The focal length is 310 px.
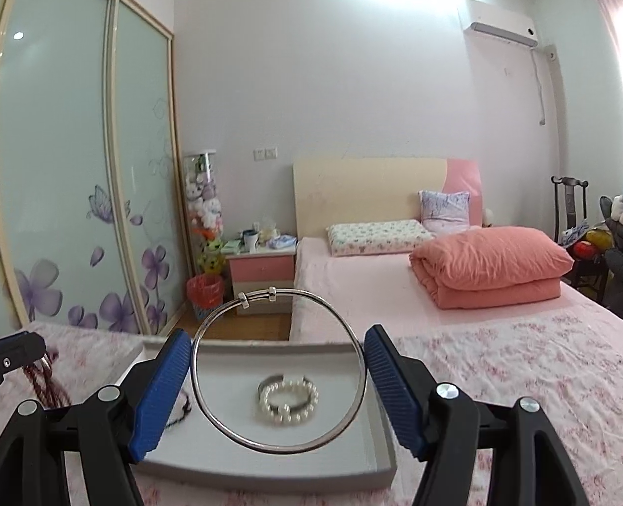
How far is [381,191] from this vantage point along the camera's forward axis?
217.3 cm

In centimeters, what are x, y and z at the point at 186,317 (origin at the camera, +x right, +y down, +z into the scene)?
(-90.3, 47.9, 207.1)

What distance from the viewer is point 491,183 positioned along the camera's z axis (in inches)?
87.99

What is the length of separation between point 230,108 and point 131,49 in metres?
0.90

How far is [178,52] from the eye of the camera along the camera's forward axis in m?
1.92

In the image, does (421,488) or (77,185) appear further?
(77,185)

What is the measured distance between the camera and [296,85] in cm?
203.9

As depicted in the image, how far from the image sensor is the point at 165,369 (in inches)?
3.34

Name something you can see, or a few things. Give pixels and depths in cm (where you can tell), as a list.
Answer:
- thin silver bangle (205, 327)
- tray (384, 446): 24.0 cm
- pearl bracelet (288, 399)

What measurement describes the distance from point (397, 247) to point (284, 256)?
71.8cm

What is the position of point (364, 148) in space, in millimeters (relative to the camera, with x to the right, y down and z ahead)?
(408, -770, 2171)

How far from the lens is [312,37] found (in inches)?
76.02

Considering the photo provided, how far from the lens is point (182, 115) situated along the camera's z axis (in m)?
2.07

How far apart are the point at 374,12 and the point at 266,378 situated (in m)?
2.64

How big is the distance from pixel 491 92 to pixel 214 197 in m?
2.47

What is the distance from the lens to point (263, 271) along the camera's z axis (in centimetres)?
202.2

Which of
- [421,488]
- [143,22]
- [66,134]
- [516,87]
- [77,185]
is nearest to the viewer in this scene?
[421,488]
